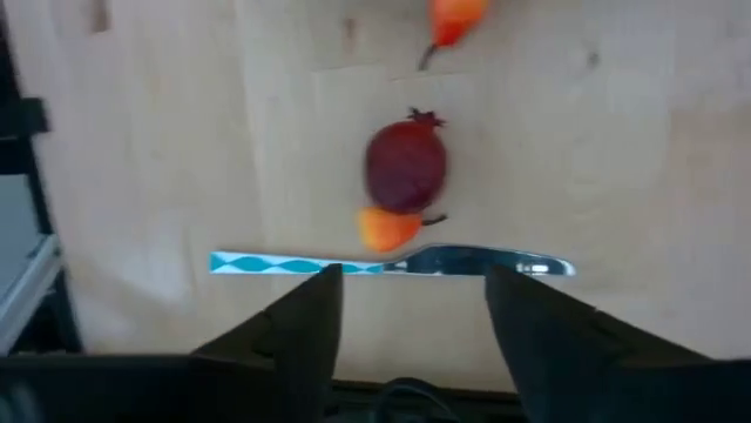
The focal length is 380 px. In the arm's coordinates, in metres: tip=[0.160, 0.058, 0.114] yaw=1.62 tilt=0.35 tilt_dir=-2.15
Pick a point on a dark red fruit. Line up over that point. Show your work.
Dark red fruit: at (406, 167)
Spot straight below the gripper: (451, 215)
Error right in the image: about -0.019 m
Error up in the image: about 0.028 m
Image right, in the arm's axes = (cos(yaw), sin(yaw)) = (cos(1.62), sin(1.62)) = (-0.049, 0.999)
Image up, in the arm's axes = (-sin(yaw), cos(yaw)) = (-0.999, -0.049)
Move = error right * image right + error up * image up = -0.019 * (-0.049, 0.999) + 0.028 * (-0.999, -0.049) = (-0.027, -0.020) m
Goal = tip + move = (0.160, 0.058) + (-0.027, -0.020) = (0.133, 0.038) m
Distance to move = sqrt((-0.027)^2 + (-0.020)^2) = 0.034 m
Lined up to begin with (within 0.02 m)? 0.034 >= 0.02, so no
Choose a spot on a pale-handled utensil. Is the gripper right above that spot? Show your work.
Pale-handled utensil: at (386, 264)
Spot straight below the gripper: (451, 215)
Error right in the image: about -0.038 m
Error up in the image: about -0.033 m
Image right, in the arm's axes = (cos(yaw), sin(yaw)) = (cos(1.62), sin(1.62)) = (-0.049, 0.999)
Image up, in the arm's axes = (-sin(yaw), cos(yaw)) = (-0.999, -0.049)
Move = error right * image right + error up * image up = -0.038 * (-0.049, 0.999) + (-0.033) * (-0.999, -0.049) = (0.035, -0.036) m
Goal = tip + move = (0.160, 0.058) + (0.035, -0.036) = (0.195, 0.022) m
Distance to move = sqrt(0.035^2 + (-0.036)^2) = 0.050 m
Lined up (within 0.02 m)? 0.050 >= 0.02, so no
